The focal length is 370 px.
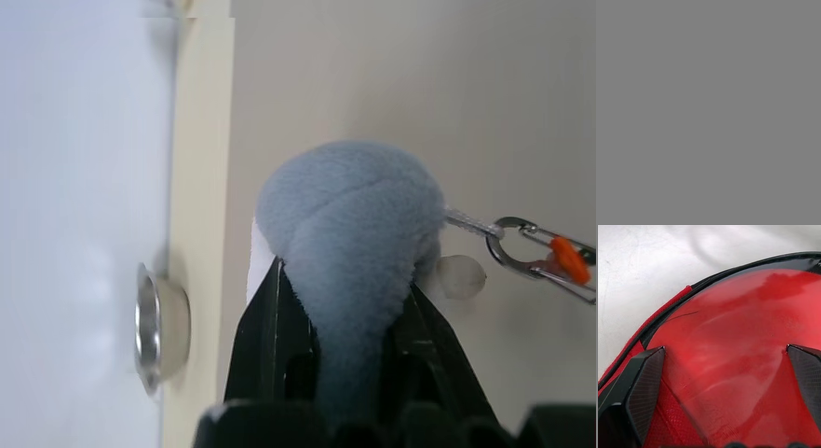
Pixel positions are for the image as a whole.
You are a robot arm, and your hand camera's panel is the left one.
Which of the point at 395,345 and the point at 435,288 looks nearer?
the point at 395,345

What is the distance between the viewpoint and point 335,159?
74 mm

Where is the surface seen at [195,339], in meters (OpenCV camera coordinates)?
(-0.123, 0.137, 0.443)

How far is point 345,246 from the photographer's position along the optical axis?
0.065 meters

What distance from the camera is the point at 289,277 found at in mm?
71

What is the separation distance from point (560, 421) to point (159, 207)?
1.966ft

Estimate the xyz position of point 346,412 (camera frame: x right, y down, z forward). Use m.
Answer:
(0.009, 0.033, 0.065)

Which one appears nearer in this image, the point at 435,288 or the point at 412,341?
the point at 412,341

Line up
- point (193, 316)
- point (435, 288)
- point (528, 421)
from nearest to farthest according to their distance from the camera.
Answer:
point (528, 421), point (435, 288), point (193, 316)

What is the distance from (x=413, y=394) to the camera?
62 mm

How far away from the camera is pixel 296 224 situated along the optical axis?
0.237ft

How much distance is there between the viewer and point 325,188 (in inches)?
2.81

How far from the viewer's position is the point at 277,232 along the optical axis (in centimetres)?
7.6

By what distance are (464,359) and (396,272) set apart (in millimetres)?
19

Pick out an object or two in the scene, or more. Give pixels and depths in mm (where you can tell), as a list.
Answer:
- soft blue-grey fleece pouch (358, 233): 66 mm
- small metal clip (523, 253)

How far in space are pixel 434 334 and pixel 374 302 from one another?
0.012 metres

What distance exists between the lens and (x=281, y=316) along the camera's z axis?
0.211ft
